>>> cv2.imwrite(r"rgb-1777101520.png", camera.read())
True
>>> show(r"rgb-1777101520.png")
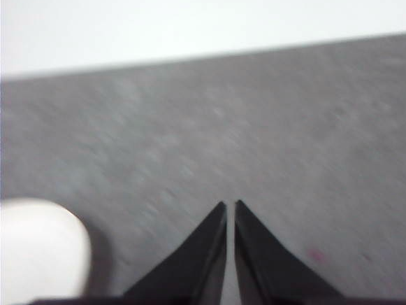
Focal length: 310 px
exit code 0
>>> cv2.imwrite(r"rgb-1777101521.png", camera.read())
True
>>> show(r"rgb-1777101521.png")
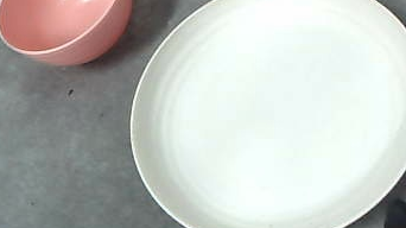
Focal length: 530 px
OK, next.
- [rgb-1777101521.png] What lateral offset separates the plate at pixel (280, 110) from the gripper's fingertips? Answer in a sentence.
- Taken left-right from the claw, the plate at pixel (280, 110) is located 6.5 cm to the right.
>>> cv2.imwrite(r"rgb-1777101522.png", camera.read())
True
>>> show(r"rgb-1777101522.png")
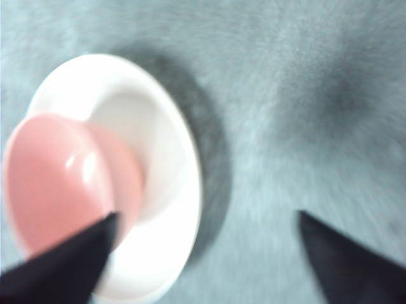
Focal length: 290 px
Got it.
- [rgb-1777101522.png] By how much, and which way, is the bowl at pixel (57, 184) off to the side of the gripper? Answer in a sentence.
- The lateral shift required before the jaws line up with the bowl at pixel (57, 184) is 13.1 cm to the left.
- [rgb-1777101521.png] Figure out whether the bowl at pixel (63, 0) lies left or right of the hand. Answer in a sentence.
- The lateral correction needed for the bowl at pixel (63, 0) is to the left.
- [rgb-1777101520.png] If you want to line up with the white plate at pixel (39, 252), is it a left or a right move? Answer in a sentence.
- Relative to the gripper, the white plate at pixel (39, 252) is on the left.
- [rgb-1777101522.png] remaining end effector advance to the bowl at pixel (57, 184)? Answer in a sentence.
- The gripper's remaining advance to be level with the bowl at pixel (57, 184) is 11.7 cm.
